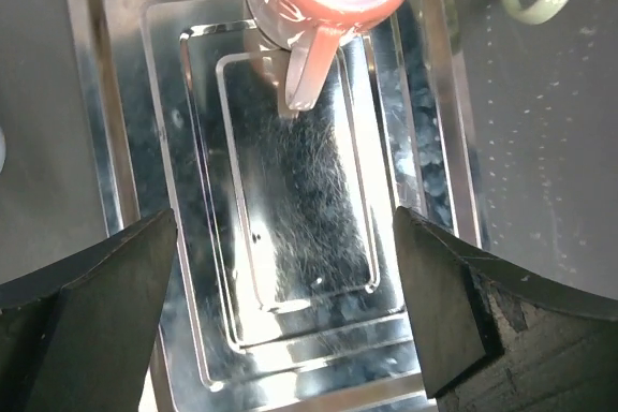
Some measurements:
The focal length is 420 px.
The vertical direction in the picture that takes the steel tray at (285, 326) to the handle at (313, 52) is up.
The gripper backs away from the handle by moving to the left.
